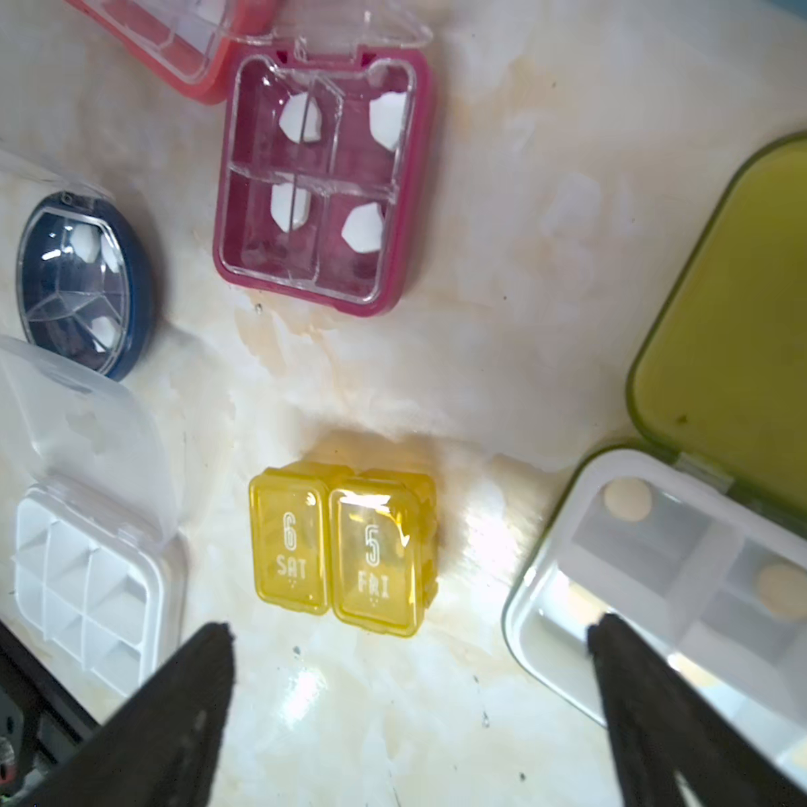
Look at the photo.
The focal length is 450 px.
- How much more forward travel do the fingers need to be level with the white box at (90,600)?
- 7.6 centimetres
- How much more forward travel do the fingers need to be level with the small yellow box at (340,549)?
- 4.0 centimetres
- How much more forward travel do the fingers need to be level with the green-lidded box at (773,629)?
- 1.5 centimetres
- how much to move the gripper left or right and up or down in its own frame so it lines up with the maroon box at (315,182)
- Left by 3.3 centimetres; up by 8.0 centimetres
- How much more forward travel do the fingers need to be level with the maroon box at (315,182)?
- 9.3 centimetres
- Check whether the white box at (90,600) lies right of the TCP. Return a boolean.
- False
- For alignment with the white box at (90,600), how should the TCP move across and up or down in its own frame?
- Left by 14.3 centimetres; down by 7.6 centimetres
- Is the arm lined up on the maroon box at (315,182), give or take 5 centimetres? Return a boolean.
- False
